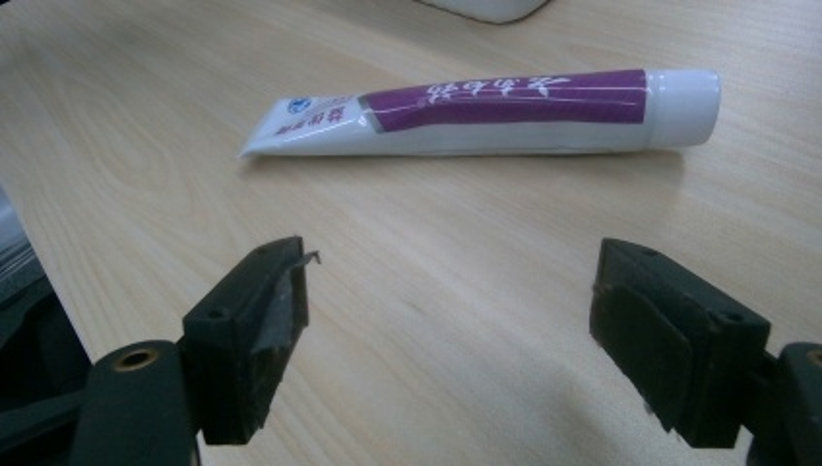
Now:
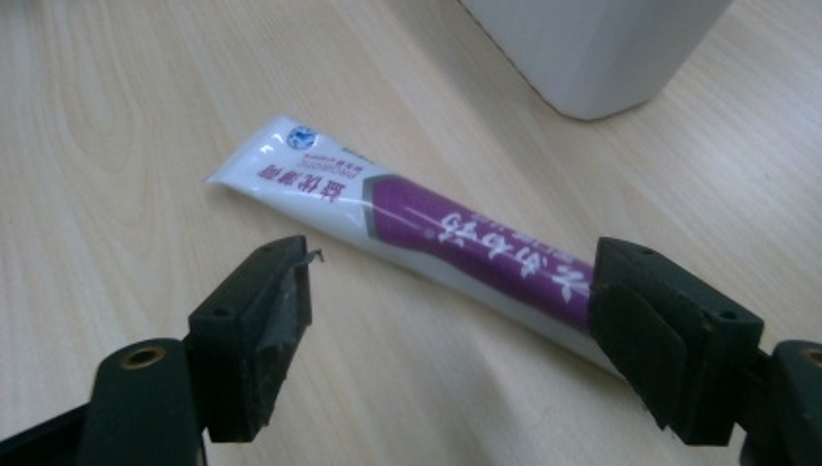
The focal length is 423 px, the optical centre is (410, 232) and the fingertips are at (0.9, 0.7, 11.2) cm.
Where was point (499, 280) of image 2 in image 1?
[489, 112]
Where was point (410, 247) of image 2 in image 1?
[412, 125]
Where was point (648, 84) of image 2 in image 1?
out of view
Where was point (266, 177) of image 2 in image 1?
[282, 133]
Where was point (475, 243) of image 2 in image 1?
[459, 91]
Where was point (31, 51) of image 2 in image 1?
[70, 144]
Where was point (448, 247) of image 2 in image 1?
[441, 105]
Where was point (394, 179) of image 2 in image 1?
[381, 91]
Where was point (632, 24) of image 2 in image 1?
out of view
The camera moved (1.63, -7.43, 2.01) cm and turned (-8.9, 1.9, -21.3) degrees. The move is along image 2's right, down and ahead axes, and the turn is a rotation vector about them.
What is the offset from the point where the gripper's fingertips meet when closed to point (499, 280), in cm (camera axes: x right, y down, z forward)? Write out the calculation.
Match in image 1: (489, 112)
Lens distortion: small
Corrected for the turn = (489, 112) rotated by (8.9, -1.9, 21.3) degrees = (531, 77)
Parallax in y = 77 - 280 = -203 px
Pixels from centre = 77 - 232 = -155 px
Depth = (focal length * move down - pixels from centre * move ahead) / parallax = (423 * (-7.43) - (-155) * 2.01) / (-203) = (-3142.89 - (-311.55)) / (-203) = -2831.34 / (-203) = 13.9 cm
Right of the camera = (x - centre x) * depth / focal length = (499 - 410) * 13.9 / 423 = 2.9 cm
Down from the camera = (y - centre y) * depth / focal length = (280 - 232) * 13.9 / 423 = 1.6 cm
Offset = (right, down, depth) - fingertips = (2.9, 1.6, 13.9) - (0.9, 0.7, 11.2) = (2.0, 0.9, 2.7) cm
Would closing now pinch that exact spot? no
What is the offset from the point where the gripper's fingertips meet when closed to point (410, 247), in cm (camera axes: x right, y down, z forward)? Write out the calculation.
Match in image 1: (412, 125)
Lens distortion: small
Corrected for the turn = (412, 125) rotated by (8.9, -1.9, 21.3) degrees = (451, 59)
Parallax in y = 59 - 247 = -188 px
Pixels from centre = 59 - 232 = -173 px
Depth = (focal length * move down - pixels from centre * move ahead) / parallax = (423 * (-7.43) - (-173) * 2.01) / (-188) = (-3142.89 - (-347.73)) / (-188) = -2795.16 / (-188) = 14.9 cm
Right of the camera = (x - centre x) * depth / focal length = (410 - 410) * 14.9 / 423 = 0.0 cm
Down from the camera = (y - centre y) * depth / focal length = (247 - 232) * 14.9 / 423 = 0.5 cm
Offset = (right, down, depth) - fingertips = (0.0, 0.5, 14.9) - (0.9, 0.7, 11.2) = (-0.9, -0.2, 3.7) cm
Would closing now pinch that exact spot? no
